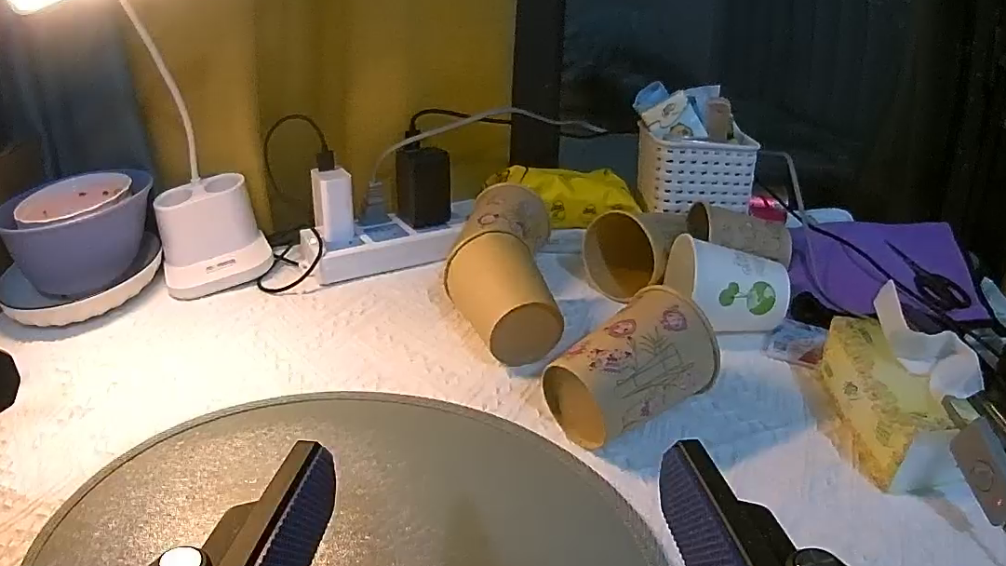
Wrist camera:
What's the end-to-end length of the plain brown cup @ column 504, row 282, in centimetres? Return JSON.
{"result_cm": 9.8}
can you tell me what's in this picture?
a gripper reaches over a round grey mat on a white-covered table, with tipped-over paper cups, a power strip, a lamp, a pack of tissues and a small basket around it.
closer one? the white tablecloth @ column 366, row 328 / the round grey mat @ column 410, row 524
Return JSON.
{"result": "round grey mat"}
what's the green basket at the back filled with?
it's white, and holds small packets and other bits
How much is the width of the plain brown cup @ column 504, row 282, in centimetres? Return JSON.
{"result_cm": 5.7}
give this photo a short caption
paper cups on a cluttered table
